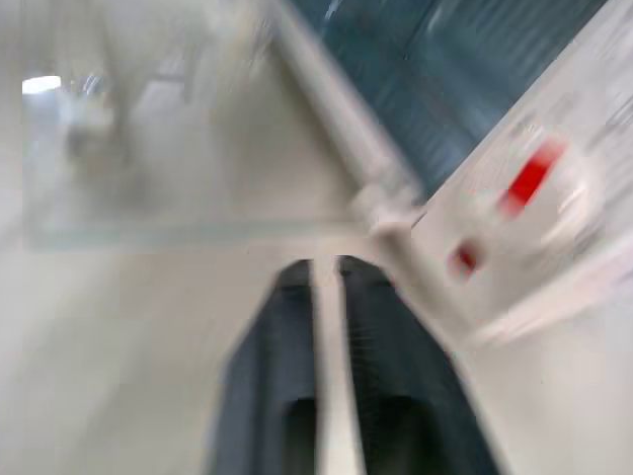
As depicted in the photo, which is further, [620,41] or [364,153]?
[364,153]

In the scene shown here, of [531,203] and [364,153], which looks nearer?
[531,203]

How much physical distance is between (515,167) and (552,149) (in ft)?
0.046

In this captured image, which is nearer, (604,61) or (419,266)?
(604,61)

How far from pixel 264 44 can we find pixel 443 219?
0.234m

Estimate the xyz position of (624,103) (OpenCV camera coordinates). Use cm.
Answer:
(9.9, -4.3, 12.9)

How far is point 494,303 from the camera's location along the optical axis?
0.168m

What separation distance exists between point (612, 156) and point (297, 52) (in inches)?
7.53

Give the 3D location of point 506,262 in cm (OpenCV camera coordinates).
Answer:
(7.3, 1.0, 15.5)

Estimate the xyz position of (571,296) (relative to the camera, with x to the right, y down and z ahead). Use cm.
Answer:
(9.7, 2.2, 15.3)

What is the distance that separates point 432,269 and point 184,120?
0.169 m

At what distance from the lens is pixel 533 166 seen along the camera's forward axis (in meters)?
0.149

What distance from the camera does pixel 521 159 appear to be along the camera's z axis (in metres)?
0.154

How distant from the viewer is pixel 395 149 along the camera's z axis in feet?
0.696

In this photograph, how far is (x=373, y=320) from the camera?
0.238ft

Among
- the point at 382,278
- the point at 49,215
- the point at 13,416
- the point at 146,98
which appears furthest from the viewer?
the point at 146,98

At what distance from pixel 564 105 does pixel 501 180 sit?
33mm

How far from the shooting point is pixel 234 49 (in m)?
0.316

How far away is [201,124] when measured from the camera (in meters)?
0.245

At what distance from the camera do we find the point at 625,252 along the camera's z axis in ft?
0.435

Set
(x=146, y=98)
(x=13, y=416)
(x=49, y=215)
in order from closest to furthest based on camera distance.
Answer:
(x=13, y=416)
(x=49, y=215)
(x=146, y=98)

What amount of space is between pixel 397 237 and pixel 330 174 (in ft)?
0.221

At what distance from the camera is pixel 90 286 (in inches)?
6.06
